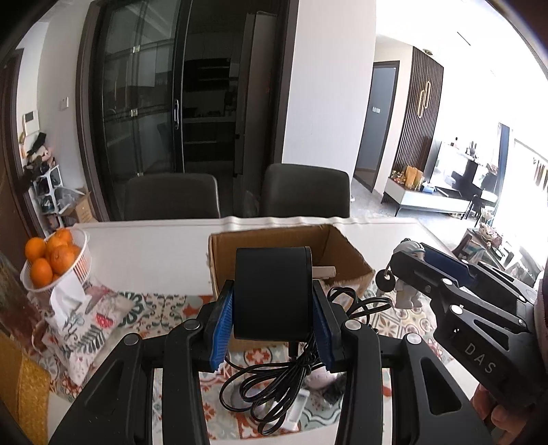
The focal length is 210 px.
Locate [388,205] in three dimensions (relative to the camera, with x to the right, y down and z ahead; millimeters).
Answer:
(1664, -383, 2658)

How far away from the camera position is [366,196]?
9.304 feet

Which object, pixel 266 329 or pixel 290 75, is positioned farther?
pixel 290 75

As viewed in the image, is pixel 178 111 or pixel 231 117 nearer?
pixel 178 111

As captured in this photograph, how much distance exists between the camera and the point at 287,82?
109.5cm

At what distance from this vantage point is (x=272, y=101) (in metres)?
1.282

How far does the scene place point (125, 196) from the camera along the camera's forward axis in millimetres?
631

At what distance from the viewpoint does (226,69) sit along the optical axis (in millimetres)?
2458

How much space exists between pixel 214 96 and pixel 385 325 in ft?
11.552

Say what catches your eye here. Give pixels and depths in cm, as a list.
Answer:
- small white figurine (408,294): 12.1 cm
- counter (154,253): 50.2 cm
- patterned cloth (164,305): 38.2 cm
- cardboard box (279,237): 38.2 cm
- black power adapter (274,291): 10.3 cm

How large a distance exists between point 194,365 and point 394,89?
10.858 feet

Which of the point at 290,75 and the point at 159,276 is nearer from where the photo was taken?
the point at 159,276

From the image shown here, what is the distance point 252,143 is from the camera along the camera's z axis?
1535 millimetres

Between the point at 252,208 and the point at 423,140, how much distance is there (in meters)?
2.579

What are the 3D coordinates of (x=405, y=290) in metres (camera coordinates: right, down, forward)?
(0.094, 0.040, 0.123)

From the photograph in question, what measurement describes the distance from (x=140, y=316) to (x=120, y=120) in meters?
1.516

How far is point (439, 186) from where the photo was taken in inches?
102.95

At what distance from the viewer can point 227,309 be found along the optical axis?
9.6 centimetres
